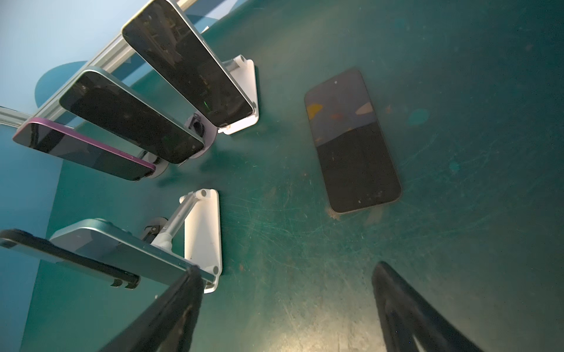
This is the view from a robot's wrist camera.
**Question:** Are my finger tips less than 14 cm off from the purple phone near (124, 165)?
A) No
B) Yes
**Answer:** A

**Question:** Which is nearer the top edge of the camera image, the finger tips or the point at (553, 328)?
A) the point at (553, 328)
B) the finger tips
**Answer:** B

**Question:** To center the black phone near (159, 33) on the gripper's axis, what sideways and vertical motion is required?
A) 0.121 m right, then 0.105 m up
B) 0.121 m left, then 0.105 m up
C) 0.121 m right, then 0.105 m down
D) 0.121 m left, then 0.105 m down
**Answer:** B

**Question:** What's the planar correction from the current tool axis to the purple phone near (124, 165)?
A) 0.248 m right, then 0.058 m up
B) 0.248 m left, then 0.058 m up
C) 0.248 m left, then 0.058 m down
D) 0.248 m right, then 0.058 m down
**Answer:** C

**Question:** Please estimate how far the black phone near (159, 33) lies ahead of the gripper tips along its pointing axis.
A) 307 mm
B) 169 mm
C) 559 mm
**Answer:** B

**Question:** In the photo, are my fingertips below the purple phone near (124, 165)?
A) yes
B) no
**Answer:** A

